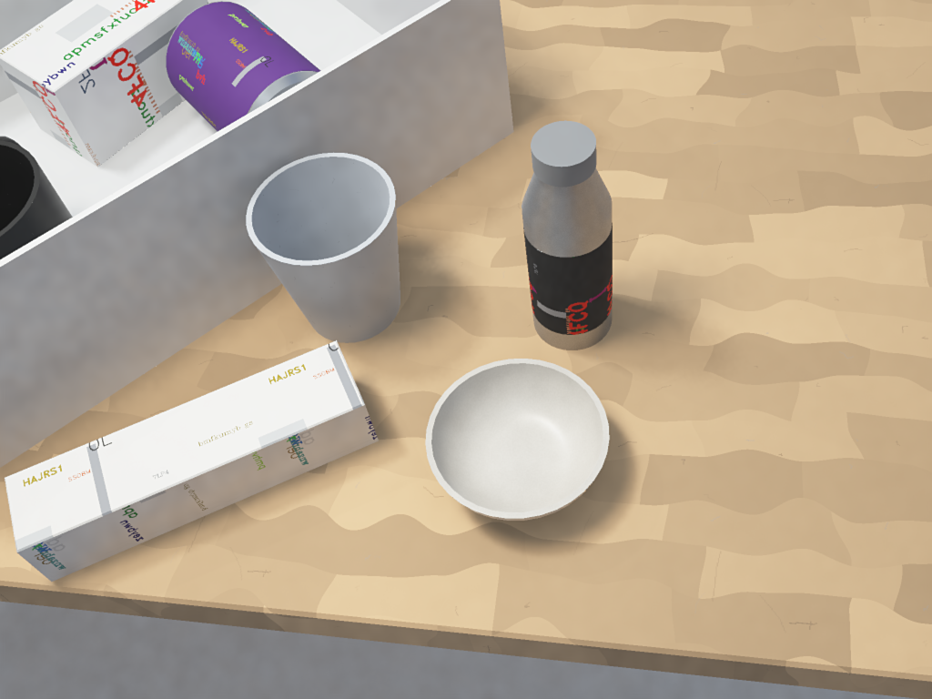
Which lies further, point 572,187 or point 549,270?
point 549,270

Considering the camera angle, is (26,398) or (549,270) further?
(26,398)

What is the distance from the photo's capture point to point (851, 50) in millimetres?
668

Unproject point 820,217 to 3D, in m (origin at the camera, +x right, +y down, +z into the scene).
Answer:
(0.209, -0.078, 0.589)

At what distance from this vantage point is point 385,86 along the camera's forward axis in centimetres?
56.3

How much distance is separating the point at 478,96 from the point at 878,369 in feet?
0.929

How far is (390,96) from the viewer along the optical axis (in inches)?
22.44

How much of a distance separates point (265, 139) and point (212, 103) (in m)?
0.116

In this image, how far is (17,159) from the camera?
54.8 centimetres

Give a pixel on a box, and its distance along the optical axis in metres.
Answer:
(187, 462), 0.498 metres

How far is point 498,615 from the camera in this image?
47.4 centimetres

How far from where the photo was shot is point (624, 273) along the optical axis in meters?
0.582

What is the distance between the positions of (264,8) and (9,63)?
198 millimetres

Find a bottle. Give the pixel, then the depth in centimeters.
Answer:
(568, 238), 47.9 centimeters

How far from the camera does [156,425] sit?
1.683 ft

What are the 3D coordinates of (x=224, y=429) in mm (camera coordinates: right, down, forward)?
(-123, 40, 507)

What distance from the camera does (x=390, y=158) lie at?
0.602 metres

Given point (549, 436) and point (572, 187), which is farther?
point (549, 436)

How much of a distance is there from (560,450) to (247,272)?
8.38 inches
